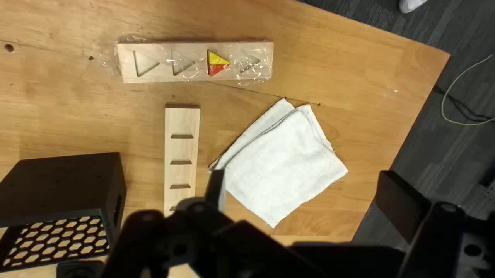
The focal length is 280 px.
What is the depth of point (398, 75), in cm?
52.0
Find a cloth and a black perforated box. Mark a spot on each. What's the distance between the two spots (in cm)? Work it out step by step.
Cloth: at (280, 163), depth: about 53.8 cm
Black perforated box: at (62, 192), depth: about 34.9 cm
Offset in the image plane: about 29.0 cm
Depth offset = 53.8 - 34.9 = 18.9 cm
Distance = sqrt(offset in the image plane^2 + depth offset^2) = sqrt(29.0^2 + 18.9^2) = 34.6 cm
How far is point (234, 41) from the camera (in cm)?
40.6
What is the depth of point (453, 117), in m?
1.880
